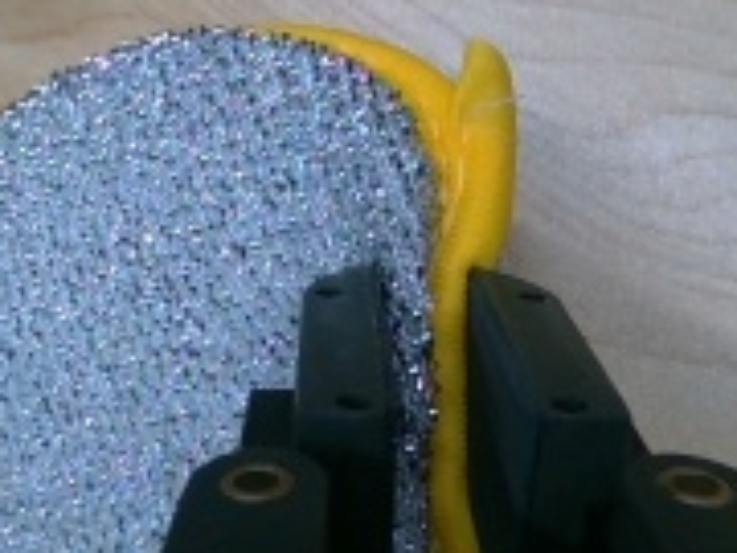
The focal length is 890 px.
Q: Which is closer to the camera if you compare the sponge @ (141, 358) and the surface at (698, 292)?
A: The sponge @ (141, 358).
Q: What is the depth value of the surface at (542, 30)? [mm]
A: About 152mm.
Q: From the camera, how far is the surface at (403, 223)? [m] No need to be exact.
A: About 0.10m.
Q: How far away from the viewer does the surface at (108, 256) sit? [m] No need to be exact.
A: About 0.10m.
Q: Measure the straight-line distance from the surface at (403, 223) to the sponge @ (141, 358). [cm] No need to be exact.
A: About 3cm.
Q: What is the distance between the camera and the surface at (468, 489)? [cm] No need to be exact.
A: About 9cm.
